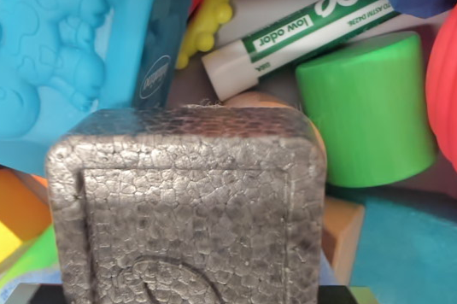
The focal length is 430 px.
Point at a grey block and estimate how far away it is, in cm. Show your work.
Location: (187, 209)
Edges: (58, 246), (319, 246)
Size in pixels = 319 − 58 = 261 px
Physical size ≈ 5.1 cm
Depth = focal length × physical size / size in pixels = 430 × 5.1 / 261 = 8.4 cm
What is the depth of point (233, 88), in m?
0.17
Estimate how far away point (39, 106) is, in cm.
10.6
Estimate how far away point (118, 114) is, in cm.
9.4
